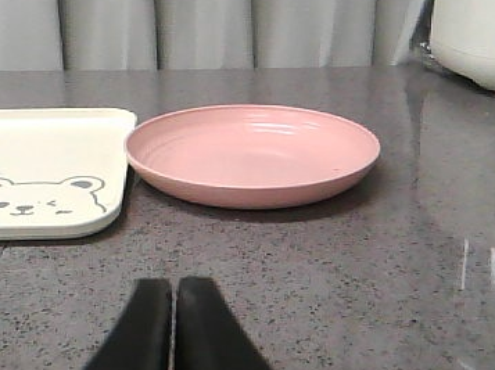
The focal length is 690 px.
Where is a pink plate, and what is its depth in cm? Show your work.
Position in the image: (233, 157)
Edge pixels: (128, 156), (376, 156)
Apparent size = 376 - 128 = 248 px
Actual size ≈ 18.7 cm
Distance from the camera = focal length * actual size / apparent size = 690 * 18.7 / 248 = 52.0 cm
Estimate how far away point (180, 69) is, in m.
0.923
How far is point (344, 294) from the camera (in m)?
0.379
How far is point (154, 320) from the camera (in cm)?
9.9
